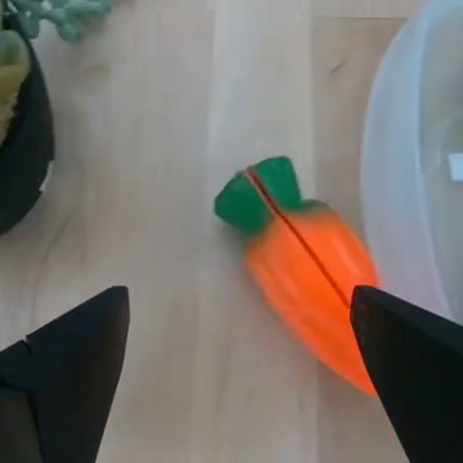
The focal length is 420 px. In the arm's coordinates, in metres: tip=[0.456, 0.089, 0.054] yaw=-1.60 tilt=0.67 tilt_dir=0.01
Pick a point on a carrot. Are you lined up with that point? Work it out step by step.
Carrot: at (308, 290)
Where the gripper would land if lowered vertically: (238, 329)
Error right in the picture ≈ 0.021 m
Error up in the picture ≈ 0.009 m
Picture right, in the arm's axes = (cos(yaw), sin(yaw)) = (cos(-1.60), sin(-1.60)) = (-0.029, -1.000)
Picture up, in the arm's axes = (-sin(yaw), cos(yaw)) = (1.000, -0.029)
Move = error right · picture right + error up · picture up = 0.021 · (-0.029, -1.000) + 0.009 · (1.000, -0.029) = (0.008, -0.021) m
Target = tip + move = (0.456, 0.089) + (0.008, -0.021) = (0.464, 0.068) m
Length of the move = √(0.008² + (-0.021)²) = 0.022 m
Lined up (within 0.02 m)? 0.022 ≥ 0.02, so no
